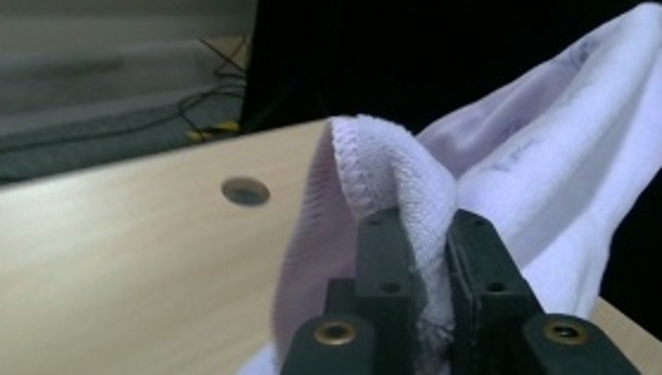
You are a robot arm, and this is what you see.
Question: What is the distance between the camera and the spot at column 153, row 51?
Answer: Roughly 2.223 metres

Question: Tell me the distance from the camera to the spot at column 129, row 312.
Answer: Roughly 0.387 metres

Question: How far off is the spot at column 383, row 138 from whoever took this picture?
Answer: Roughly 0.119 metres

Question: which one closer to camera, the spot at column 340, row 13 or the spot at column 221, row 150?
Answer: The spot at column 221, row 150

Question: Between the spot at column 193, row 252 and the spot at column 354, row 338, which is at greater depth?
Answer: The spot at column 193, row 252

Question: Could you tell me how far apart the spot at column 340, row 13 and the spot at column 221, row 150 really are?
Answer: Roughly 0.840 metres

